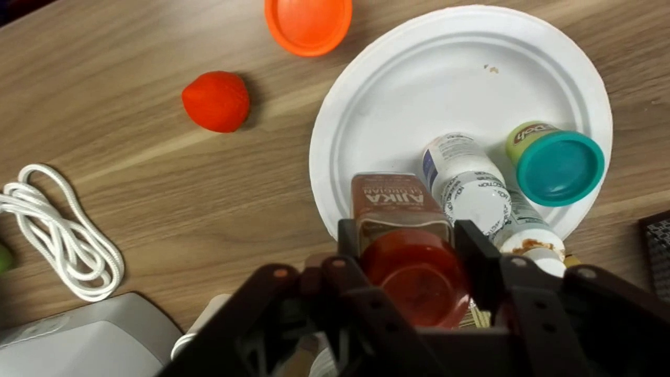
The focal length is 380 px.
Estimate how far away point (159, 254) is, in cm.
37.3
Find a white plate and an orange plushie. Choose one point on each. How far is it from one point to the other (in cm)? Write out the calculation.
White plate: at (420, 89), depth ≈ 28.4 cm
Orange plushie: at (215, 96), depth ≈ 25.9 cm
Offset across the image ≈ 14.4 cm
Depth offset = 28.4 − 25.9 = 2.5 cm
Distance = √(offset across the image² + depth offset²) = √(14.4² + 2.5²) = 14.6 cm
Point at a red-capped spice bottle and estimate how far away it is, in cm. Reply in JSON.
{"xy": [410, 265], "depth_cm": 14.0}
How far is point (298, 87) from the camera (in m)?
0.29
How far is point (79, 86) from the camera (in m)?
0.31
